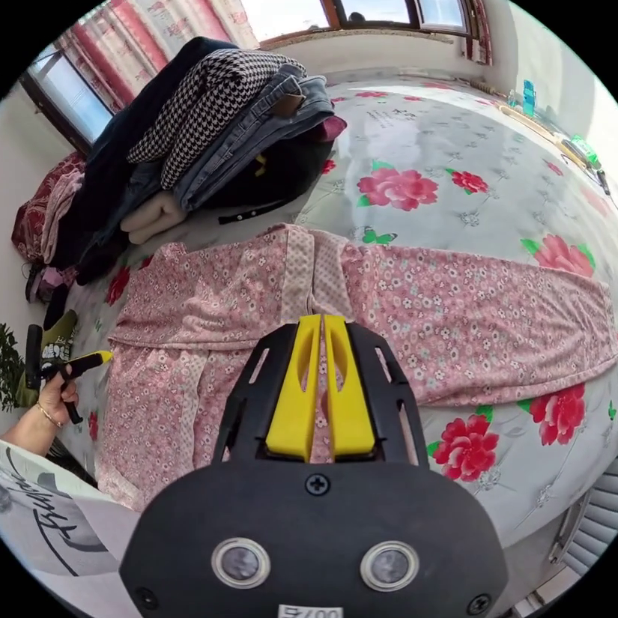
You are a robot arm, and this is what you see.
**Question:** Estimate how far from the lens point (125, 279) is. Use a full sentence.
**Answer:** The camera sees point (125, 279) at a depth of 45.3 cm.

**Question:** Estimate how far from the lens point (365, 418) is. Use a full sentence.
**Answer:** The camera sees point (365, 418) at a depth of 6.3 cm.

**Question:** Estimate how far from the lens point (389, 232) is. Use a full sentence.
**Answer:** The camera sees point (389, 232) at a depth of 28.2 cm.

**Question:** Estimate how far from the lens point (279, 410) is. Use a full sentence.
**Answer:** The camera sees point (279, 410) at a depth of 6.7 cm.

